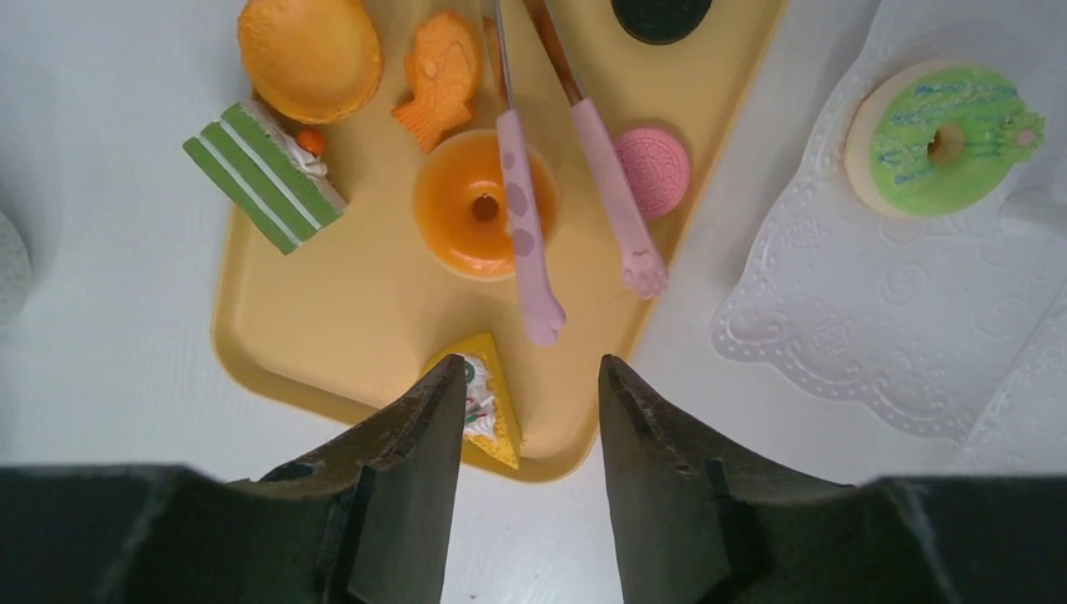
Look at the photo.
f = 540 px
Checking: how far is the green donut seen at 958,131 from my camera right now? 23.3 centimetres
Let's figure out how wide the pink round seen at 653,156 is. 3.0 centimetres
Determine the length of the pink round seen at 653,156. 4.2 centimetres
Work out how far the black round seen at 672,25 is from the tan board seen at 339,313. 22.4 centimetres
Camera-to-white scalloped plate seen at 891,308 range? 28.6 centimetres
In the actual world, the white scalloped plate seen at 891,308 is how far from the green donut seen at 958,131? 9.4 centimetres
